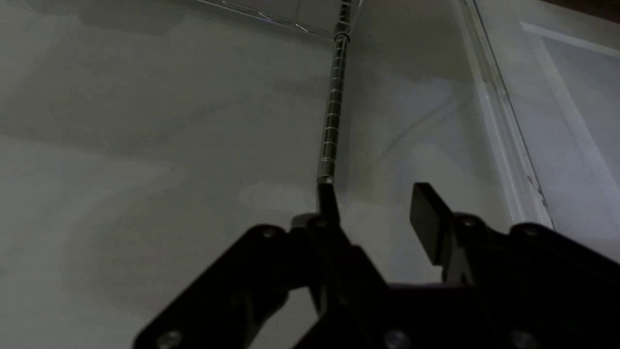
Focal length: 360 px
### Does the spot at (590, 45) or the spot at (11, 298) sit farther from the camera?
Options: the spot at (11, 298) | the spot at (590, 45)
the spot at (590, 45)

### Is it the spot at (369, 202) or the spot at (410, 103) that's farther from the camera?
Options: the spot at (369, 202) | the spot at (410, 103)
the spot at (410, 103)

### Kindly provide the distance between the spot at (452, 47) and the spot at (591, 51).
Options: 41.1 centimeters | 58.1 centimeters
41.1 centimeters

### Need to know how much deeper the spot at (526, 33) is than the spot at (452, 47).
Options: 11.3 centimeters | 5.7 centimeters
11.3 centimeters

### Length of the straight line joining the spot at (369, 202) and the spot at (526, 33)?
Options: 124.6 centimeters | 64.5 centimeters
64.5 centimeters

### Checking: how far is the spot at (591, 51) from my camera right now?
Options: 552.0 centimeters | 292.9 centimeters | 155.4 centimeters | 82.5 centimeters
82.5 centimeters

